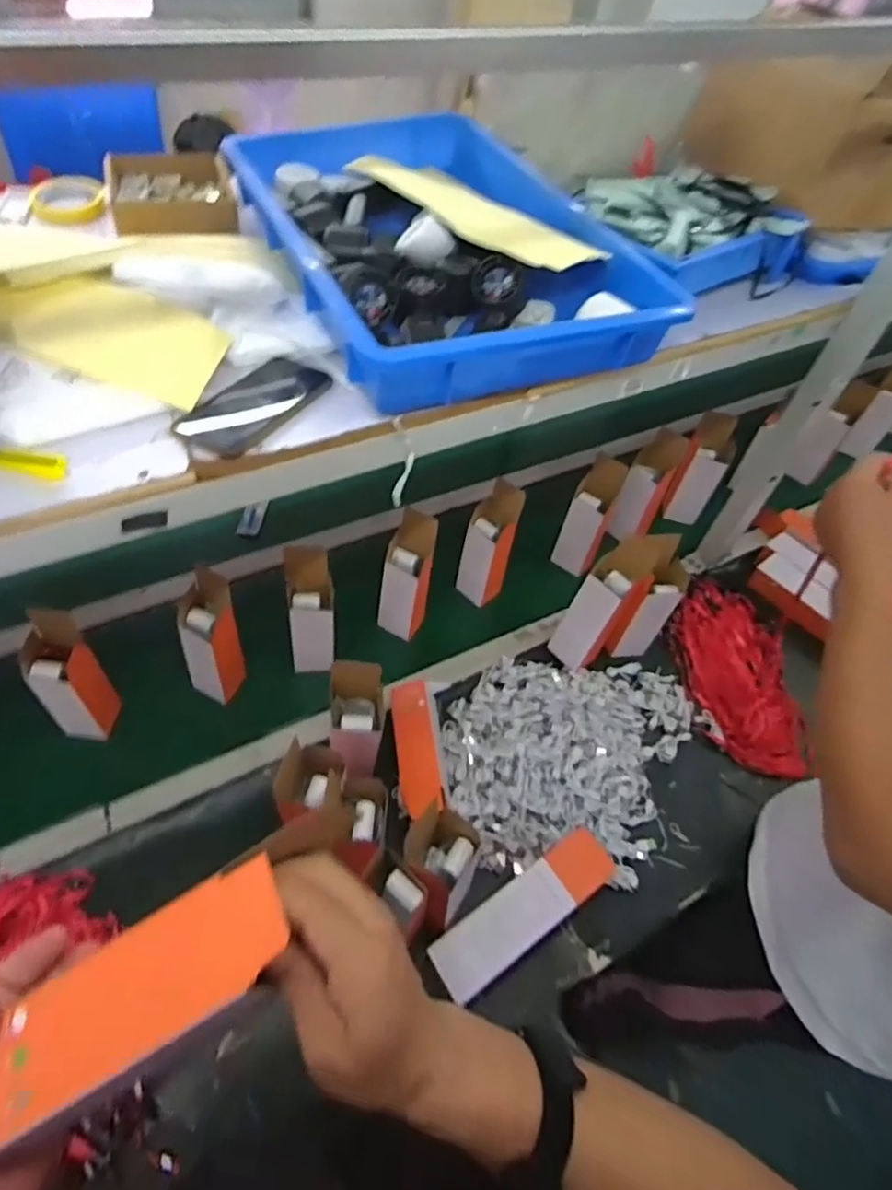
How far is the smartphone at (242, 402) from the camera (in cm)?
61.3
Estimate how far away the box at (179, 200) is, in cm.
87.6
